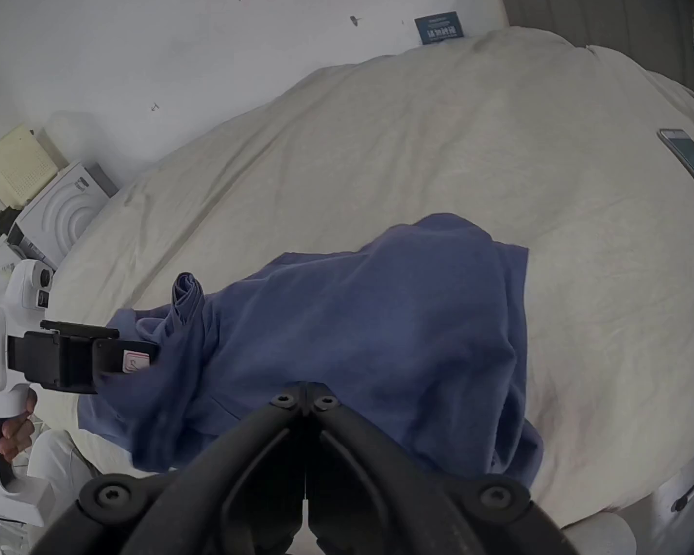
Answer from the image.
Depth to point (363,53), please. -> Roughly 83.7 cm from the viewpoint.
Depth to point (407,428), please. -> Roughly 11.7 cm from the viewpoint.
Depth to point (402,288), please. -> Roughly 14.2 cm from the viewpoint.
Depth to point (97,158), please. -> Roughly 108.1 cm from the viewpoint.
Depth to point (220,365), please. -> Roughly 16.3 cm from the viewpoint.
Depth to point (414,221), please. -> Roughly 22.9 cm from the viewpoint.
